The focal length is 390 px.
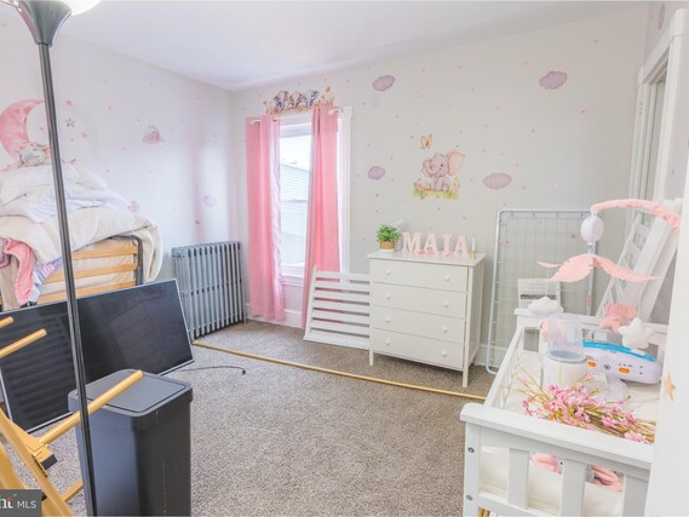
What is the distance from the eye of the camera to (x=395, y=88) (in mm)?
3017

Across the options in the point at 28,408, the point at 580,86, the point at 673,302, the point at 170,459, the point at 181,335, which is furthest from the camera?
the point at 181,335

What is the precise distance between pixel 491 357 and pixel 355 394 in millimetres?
1094

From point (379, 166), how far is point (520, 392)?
7.86ft

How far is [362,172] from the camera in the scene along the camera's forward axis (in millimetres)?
3240

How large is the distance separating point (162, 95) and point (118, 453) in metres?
2.90

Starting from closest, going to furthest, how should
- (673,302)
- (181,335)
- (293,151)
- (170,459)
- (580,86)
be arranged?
(673,302)
(170,459)
(580,86)
(181,335)
(293,151)

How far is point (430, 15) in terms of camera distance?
2296 millimetres

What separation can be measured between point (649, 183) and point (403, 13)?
1713mm

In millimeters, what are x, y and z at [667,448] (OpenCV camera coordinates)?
(364, 214, 434)

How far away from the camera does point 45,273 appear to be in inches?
86.8

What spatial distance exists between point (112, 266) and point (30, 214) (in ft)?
1.93

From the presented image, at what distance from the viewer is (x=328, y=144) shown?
3.28 m

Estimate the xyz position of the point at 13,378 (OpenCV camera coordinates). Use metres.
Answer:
(-1.72, 0.62, 2.01)

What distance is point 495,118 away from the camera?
270cm

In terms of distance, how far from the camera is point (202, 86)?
3550 millimetres

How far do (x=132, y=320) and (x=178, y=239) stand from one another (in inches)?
42.3

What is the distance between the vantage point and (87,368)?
2.28 meters

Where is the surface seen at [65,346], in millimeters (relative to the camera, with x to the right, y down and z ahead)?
(-1607, 510, 2225)

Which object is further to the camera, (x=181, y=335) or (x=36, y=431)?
(x=181, y=335)

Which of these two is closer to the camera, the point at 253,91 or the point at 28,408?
the point at 28,408

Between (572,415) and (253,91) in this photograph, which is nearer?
(572,415)

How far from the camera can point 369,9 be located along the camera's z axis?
221 centimetres
